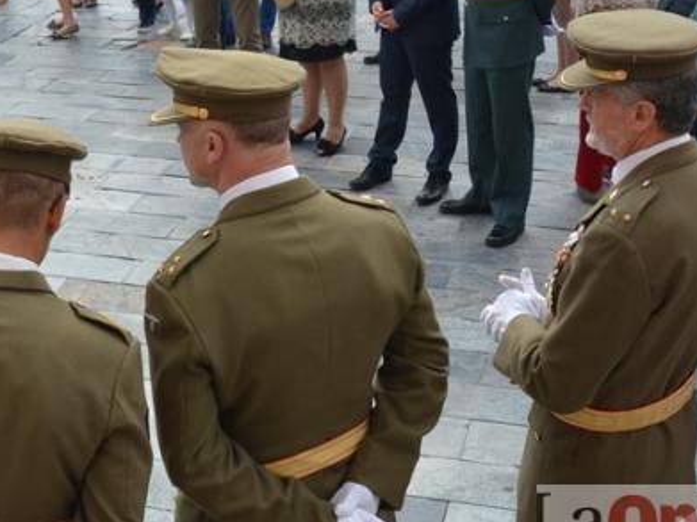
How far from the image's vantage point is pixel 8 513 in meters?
2.26

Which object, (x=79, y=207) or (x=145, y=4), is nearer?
(x=79, y=207)

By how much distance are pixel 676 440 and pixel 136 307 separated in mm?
3117

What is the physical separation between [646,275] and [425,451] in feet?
6.76

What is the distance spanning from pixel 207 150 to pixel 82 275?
3.57 metres

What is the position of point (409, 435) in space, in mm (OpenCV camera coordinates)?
(118, 350, 2712)

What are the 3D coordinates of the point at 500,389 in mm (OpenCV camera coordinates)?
(561, 480, 5098)

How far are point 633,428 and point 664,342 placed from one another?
22cm

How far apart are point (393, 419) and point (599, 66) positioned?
85cm

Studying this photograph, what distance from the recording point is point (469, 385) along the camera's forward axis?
5121mm

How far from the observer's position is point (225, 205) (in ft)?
8.25

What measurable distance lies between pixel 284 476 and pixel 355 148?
5.04 meters

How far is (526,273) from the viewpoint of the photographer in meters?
3.21

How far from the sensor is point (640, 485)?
292cm

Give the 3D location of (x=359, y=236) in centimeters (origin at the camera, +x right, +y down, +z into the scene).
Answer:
(2, -5, 256)

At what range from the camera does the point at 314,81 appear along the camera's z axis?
738cm

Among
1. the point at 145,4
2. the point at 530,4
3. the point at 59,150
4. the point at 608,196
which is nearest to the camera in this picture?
the point at 59,150

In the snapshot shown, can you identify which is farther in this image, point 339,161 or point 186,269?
point 339,161

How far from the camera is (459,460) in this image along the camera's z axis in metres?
4.61

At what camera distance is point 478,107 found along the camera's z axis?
20.9 ft

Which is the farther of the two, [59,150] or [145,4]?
[145,4]

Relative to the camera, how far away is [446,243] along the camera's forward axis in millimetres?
6357

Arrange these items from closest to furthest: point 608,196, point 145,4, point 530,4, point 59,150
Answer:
point 59,150 → point 608,196 → point 530,4 → point 145,4
